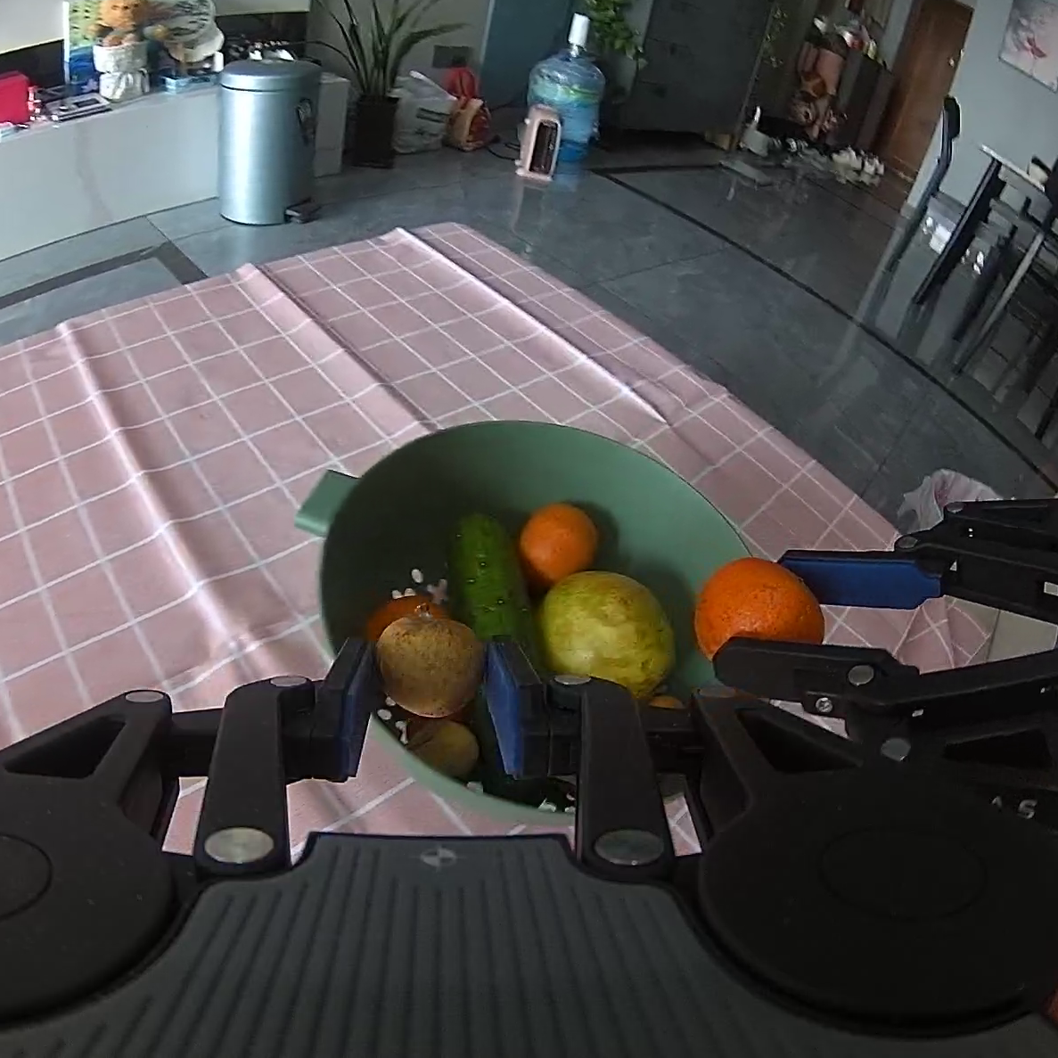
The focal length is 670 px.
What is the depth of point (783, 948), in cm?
4.1
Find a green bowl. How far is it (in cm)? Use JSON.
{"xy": [386, 524], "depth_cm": 30.3}
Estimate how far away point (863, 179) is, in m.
3.855
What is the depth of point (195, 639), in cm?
30.8
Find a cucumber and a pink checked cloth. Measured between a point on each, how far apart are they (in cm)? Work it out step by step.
Cucumber: pixel (485, 573), depth ≈ 30.2 cm
Pink checked cloth: pixel (34, 532), depth ≈ 33.4 cm
Difference in the image plane ≈ 25.5 cm
Depth difference = 33.4 − 30.2 = 3.2 cm
Distance = √(difference in the image plane² + depth difference²) = √(25.5² + 3.2²) = 25.7 cm
